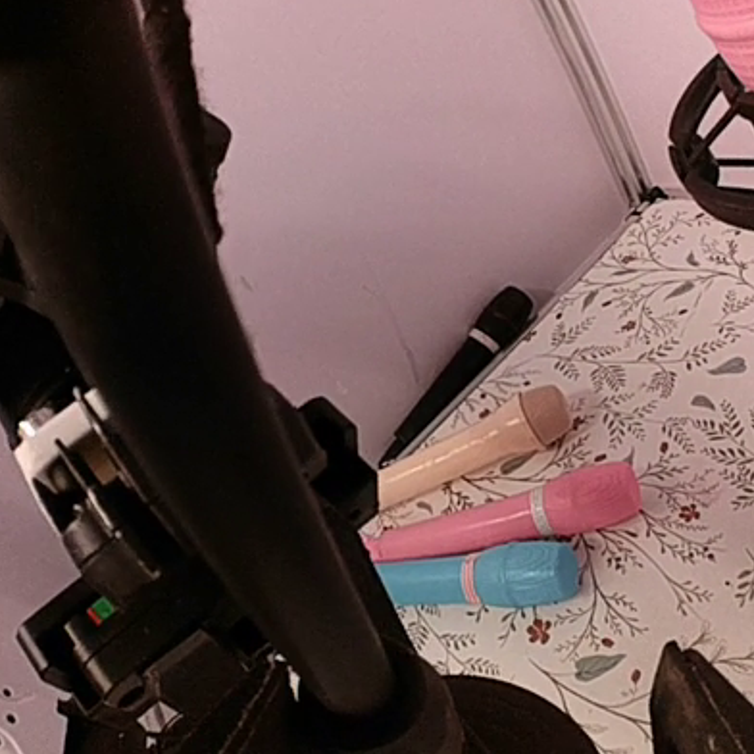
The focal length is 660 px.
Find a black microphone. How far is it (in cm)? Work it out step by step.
Location: (506, 318)
Endpoints: (381, 459), (525, 294)
Span in the image = sqrt((525 - 381)**2 + (459 - 294)**2) = 219 px
Real span ~ 23.0 cm
Depth = focal length * real span / span in the image = 660 * 23.0 / 219 = 69.3 cm
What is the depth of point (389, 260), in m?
0.63
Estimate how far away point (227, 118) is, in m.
0.50
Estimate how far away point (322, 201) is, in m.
0.57
